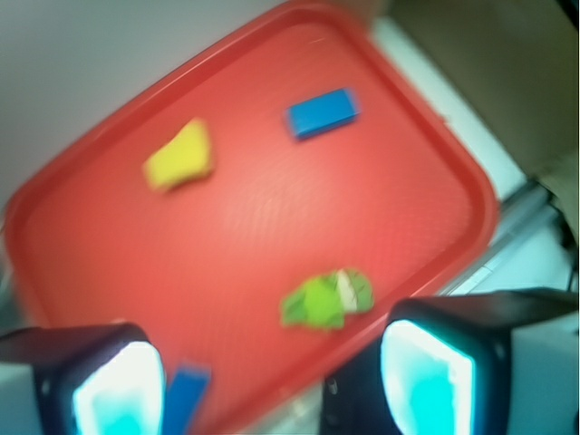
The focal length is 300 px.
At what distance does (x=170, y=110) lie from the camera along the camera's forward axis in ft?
0.983

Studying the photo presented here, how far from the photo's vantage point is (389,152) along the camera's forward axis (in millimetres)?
281

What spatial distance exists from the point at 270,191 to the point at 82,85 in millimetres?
193

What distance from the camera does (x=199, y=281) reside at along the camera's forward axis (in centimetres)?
27.5

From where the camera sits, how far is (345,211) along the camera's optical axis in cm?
27.6

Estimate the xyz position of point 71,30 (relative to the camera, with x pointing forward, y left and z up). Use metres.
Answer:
(0.209, 0.156, 0.146)

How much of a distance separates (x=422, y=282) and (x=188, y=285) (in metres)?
0.209

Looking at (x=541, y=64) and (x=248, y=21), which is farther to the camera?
(x=248, y=21)

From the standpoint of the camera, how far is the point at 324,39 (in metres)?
0.299

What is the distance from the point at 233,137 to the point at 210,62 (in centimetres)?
8.2

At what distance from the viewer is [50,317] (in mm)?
273

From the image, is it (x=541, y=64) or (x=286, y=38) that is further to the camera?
(x=286, y=38)

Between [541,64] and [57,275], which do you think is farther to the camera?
[57,275]

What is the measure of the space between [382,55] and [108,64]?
0.837 ft

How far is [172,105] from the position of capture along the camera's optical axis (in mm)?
300

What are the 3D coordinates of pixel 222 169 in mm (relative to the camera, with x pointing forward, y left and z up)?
(287, 51, 51)

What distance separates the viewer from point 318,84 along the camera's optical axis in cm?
29.3

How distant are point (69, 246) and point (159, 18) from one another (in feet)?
0.751

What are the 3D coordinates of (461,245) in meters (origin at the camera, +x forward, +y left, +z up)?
(0.260, -0.166, -0.021)

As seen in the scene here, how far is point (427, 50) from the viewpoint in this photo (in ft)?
0.963

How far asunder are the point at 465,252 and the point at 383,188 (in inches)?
3.52
